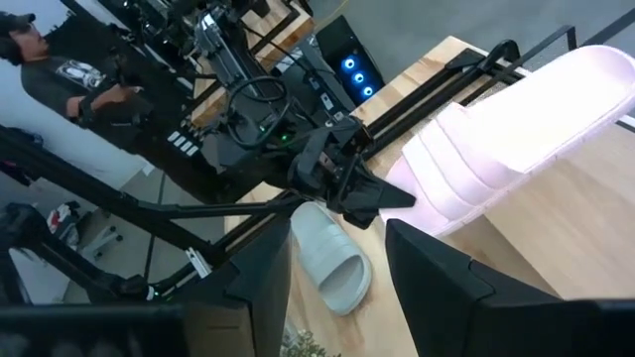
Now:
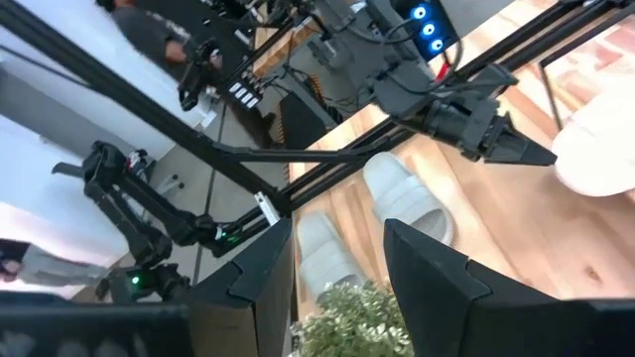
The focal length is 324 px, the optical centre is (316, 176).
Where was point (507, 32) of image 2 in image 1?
[409, 90]
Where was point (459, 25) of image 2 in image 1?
[386, 74]
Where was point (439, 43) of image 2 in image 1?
[369, 89]
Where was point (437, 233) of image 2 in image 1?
[355, 281]
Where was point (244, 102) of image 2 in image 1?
[184, 150]
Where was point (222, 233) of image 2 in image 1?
[155, 293]
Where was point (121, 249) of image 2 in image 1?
hidden
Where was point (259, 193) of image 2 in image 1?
[190, 249]
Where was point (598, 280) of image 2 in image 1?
hidden
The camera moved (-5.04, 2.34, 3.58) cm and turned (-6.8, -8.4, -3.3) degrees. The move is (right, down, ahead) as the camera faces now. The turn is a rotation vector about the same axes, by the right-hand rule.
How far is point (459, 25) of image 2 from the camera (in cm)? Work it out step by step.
Match in image 1: (386, 74)
Lens distortion: small
With the camera's turn undone = (386, 74) rotated by (6.8, 8.4, 3.3) degrees = (450, 30)
Parallax in x = 450 - 459 = -9 px, too small to triangulate
Depth by eye ≈ 205.0 cm
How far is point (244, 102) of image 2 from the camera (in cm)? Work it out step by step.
Match in image 1: (184, 150)
Lens distortion: small
With the camera's turn undone = (184, 150) rotated by (6.8, 8.4, 3.3) degrees = (238, 107)
Parallax in x = 238 - 244 = -6 px, too small to triangulate
Depth by eye ≈ 182.1 cm
